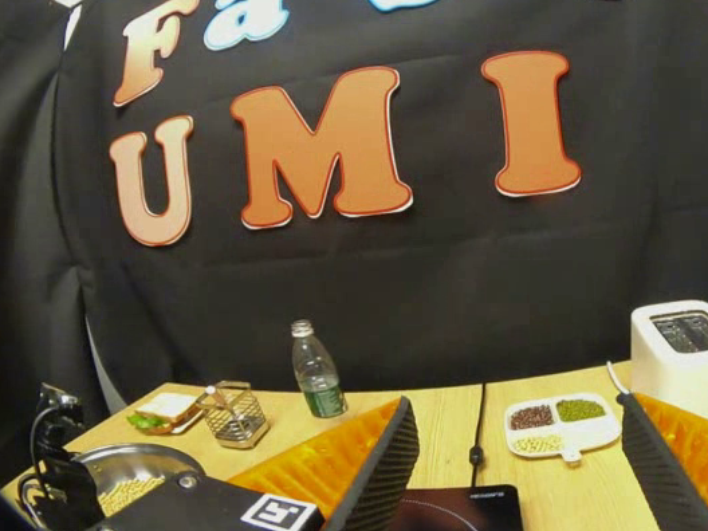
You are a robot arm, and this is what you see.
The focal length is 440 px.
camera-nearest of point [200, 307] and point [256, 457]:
point [256, 457]
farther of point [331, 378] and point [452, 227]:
point [452, 227]
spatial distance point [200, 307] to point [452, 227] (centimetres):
60.0
